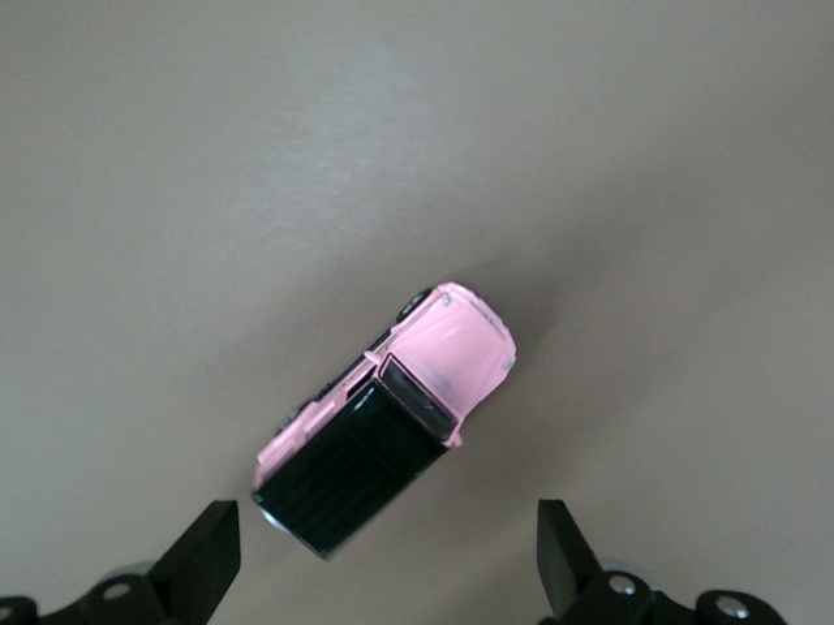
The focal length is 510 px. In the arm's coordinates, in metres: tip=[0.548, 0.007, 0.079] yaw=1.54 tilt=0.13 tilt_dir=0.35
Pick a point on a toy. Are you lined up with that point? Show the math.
Toy: at (355, 445)
Going straight down, the gripper lands at: (390, 450)
Gap right in the picture ≈ -0.015 m
Gap up in the picture ≈ 0.003 m
Picture right, in the arm's axes = (cos(yaw), sin(yaw)) = (cos(1.54), sin(1.54)) = (0.031, 1.000)
Picture up, in the arm's axes = (-sin(yaw), cos(yaw)) = (-1.000, 0.031)
Move = gap right · picture right + gap up · picture up = -0.015 · (0.031, 1.000) + 0.003 · (-1.000, 0.031) = (-0.003, -0.015) m
Target = tip + move = (0.548, 0.007) + (-0.003, -0.015) = (0.545, -0.008) m
Length of the move = √((-0.003)² + (-0.015)²) = 0.015 m
Lined up (within 0.02 m)? 0.015 < 0.02, so yes
